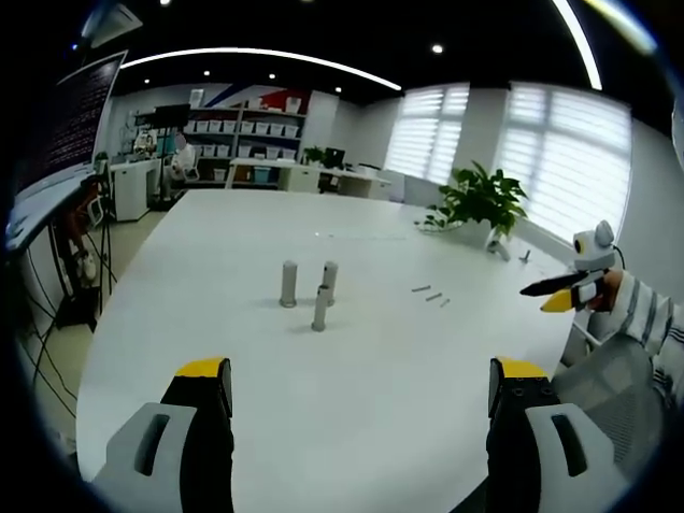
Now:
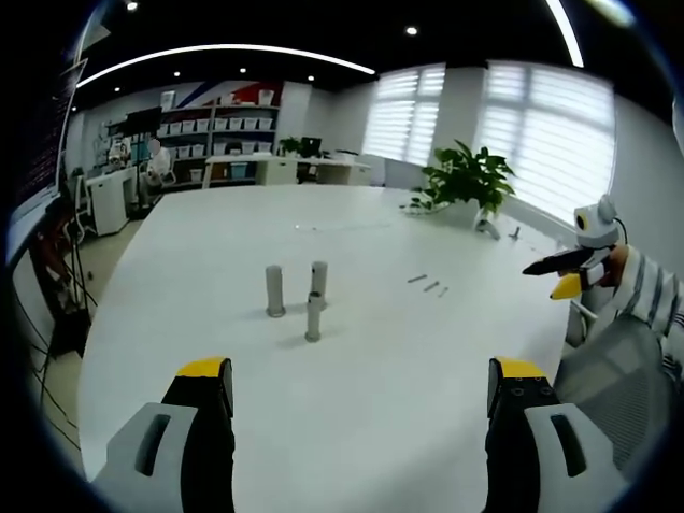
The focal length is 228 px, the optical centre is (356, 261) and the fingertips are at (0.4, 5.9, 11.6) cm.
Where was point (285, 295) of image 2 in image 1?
[297, 289]
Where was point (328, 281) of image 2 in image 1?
[337, 280]
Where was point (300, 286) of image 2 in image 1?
[312, 282]
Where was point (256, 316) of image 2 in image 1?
[269, 305]
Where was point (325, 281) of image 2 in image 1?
[335, 279]
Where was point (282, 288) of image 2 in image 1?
[295, 283]
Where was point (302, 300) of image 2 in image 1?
[313, 295]
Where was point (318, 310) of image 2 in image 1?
[325, 305]
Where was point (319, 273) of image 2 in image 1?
[331, 272]
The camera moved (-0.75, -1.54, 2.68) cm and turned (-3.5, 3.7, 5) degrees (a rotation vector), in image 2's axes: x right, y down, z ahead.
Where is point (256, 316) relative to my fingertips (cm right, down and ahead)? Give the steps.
Same point in image 1: (269, 305)
Lens distortion: too large to triangulate
Depth ~ 26.4 cm
Right of the camera ~ -12.7 cm
Down from the camera ~ 7.0 cm
Offset = (right, down, depth) - fingertips = (-12.7, 7.0, 26.4) - (0.4, 5.9, 11.6) = (-13.1, 1.1, 14.8) cm
Would closing now pinch that exact spot? no
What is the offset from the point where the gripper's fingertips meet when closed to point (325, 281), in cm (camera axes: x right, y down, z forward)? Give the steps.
Same point in image 1: (335, 279)
Lens distortion: small
Without the rotation = (335, 279) rotated by (3.5, -3.7, -5) degrees = (321, 268)
Disparity in y = 268 - 281 = -13 px
Pixels from centre = 268 - 261 = 7 px
Depth = (focal length * move down - pixels from centre * move ahead) / disparity = (228 * (-1.54) - 7 * 2.68) / (-13) = (-351.12 - 18.76) / (-13) = -369.88 / (-13) = 28.5 cm
Right of the camera = (x - centre x) * depth / focal length = (325 - 356) * 28.5 / 228 = -3.9 cm
Down from the camera = (y - centre y) * depth / focal length = (281 - 261) * 28.5 / 228 = 2.5 cm
Offset = (right, down, depth) - fingertips = (-3.9, 2.5, 28.5) - (0.4, 5.9, 11.6) = (-4.3, -3.4, 16.9) cm
Would closing now pinch that exact spot? no
